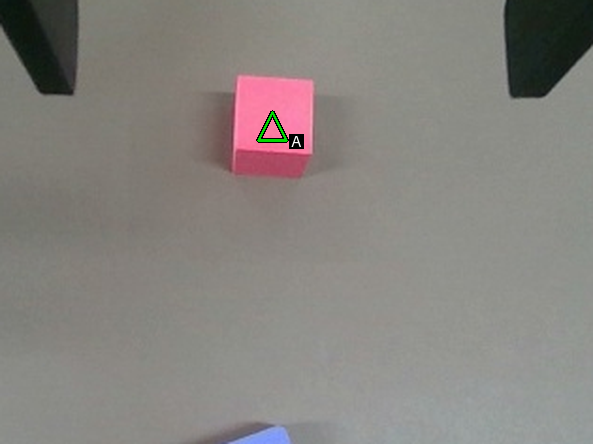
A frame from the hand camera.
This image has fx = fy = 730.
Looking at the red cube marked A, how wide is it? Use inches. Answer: 2.5 inches
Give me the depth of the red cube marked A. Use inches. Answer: 22.6 inches
